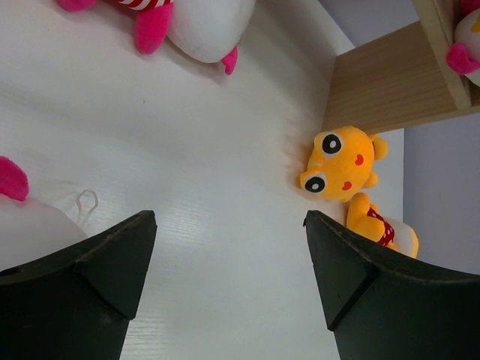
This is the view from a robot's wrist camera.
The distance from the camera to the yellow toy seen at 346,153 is 16.1 inches.
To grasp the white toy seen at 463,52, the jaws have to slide right.
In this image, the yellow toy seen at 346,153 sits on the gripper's right.
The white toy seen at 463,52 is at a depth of 11.3 inches.
